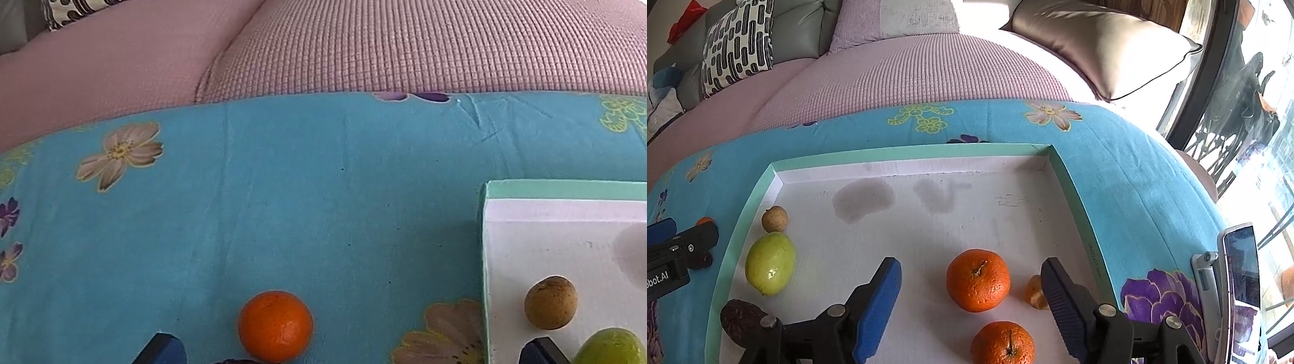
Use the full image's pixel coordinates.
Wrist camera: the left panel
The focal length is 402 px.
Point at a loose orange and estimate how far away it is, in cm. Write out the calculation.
Location: (275, 326)
Endpoints: (239, 316), (311, 337)
Size in pixels = √((311 − 239)² + (337 − 316)²) = 75 px
Physical size ≈ 3.5 cm
Depth = focal length × physical size / size in pixels = 402 × 3.5 / 75 = 18.8 cm
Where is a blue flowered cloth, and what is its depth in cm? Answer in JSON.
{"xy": [277, 217], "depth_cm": 24.4}
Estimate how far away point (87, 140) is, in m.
0.32
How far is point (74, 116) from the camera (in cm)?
39.2
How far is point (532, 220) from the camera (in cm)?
21.6
